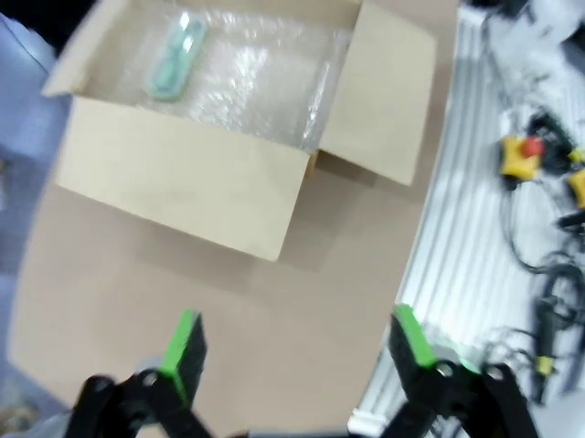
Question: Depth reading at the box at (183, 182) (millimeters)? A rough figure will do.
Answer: 372

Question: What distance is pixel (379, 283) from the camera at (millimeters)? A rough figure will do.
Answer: 439

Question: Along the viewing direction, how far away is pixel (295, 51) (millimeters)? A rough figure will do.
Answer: 470

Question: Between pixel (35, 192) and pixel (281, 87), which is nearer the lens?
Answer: pixel (281, 87)

